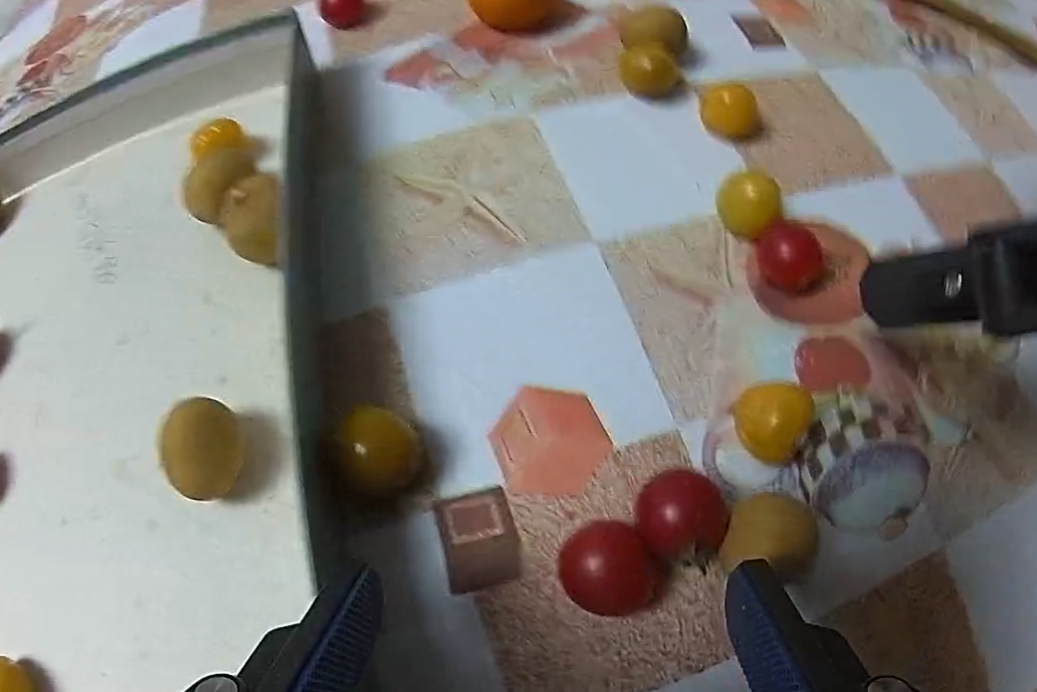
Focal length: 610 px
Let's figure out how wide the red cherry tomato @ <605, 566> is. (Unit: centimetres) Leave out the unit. 2.1
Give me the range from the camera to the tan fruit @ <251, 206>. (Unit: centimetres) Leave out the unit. 15.9
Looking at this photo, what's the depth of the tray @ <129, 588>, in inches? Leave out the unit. 5.6
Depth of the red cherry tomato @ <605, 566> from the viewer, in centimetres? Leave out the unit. 13.5
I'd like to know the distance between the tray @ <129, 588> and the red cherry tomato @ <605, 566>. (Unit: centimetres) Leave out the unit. 13.6
